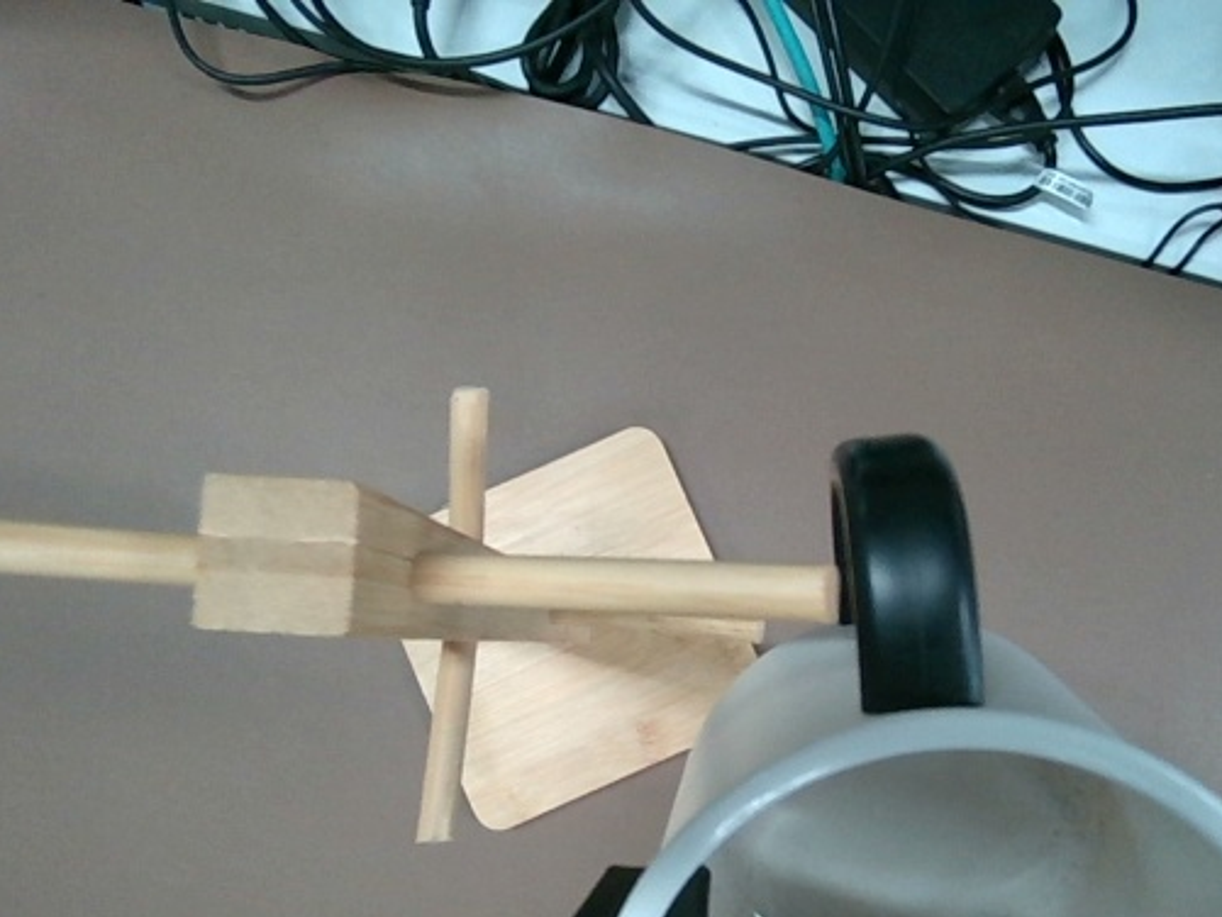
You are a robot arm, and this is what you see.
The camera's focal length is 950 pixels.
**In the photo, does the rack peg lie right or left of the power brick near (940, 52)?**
left

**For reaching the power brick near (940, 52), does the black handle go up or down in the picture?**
up

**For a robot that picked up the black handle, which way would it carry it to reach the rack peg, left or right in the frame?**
left

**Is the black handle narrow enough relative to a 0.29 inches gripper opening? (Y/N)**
N.

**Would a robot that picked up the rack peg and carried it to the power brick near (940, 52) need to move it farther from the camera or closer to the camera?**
farther

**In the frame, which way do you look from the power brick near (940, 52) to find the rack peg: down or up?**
down

